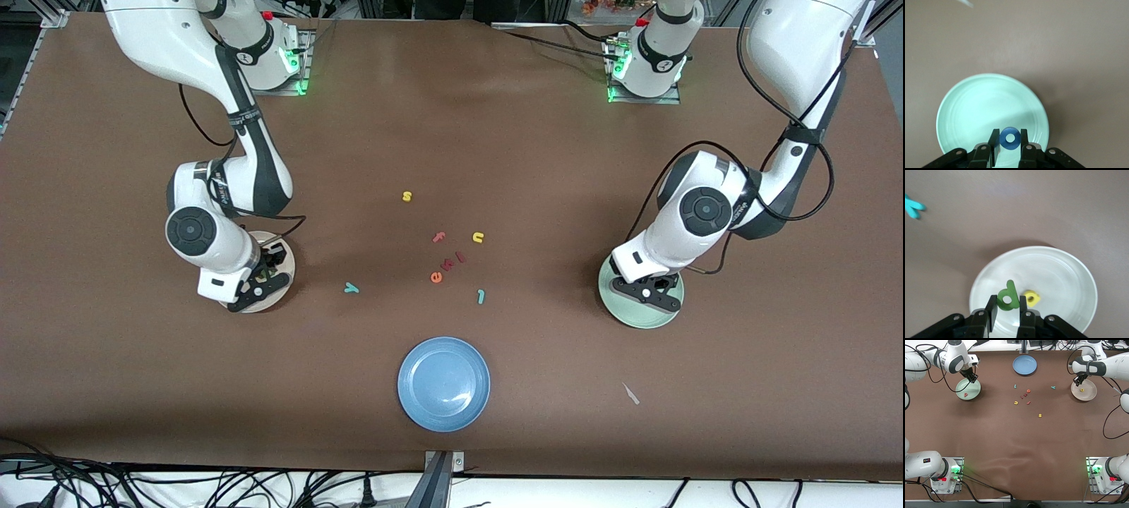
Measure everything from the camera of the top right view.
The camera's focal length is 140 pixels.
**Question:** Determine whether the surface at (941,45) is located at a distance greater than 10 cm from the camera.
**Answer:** Yes.

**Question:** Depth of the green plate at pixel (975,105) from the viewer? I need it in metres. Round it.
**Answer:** Roughly 0.25 m.

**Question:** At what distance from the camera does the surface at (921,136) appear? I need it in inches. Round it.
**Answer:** It's roughly 11 in from the lens.

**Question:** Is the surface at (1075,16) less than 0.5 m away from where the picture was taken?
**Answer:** Yes.

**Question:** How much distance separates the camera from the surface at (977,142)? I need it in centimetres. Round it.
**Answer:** It's 26 cm away.

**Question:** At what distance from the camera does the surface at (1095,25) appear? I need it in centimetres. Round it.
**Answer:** 23 cm, roughly.

